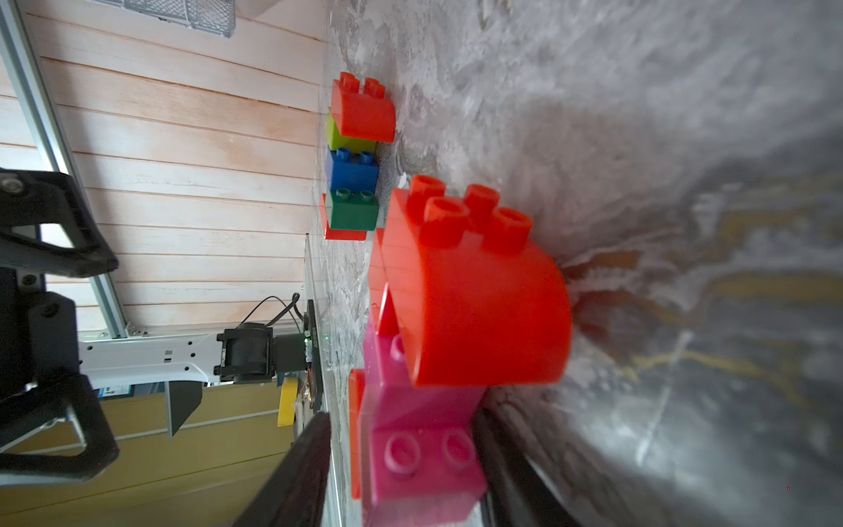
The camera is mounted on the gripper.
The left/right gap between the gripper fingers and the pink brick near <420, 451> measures 0.3 cm to the right.
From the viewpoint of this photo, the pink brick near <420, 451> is 7.4 cm away.
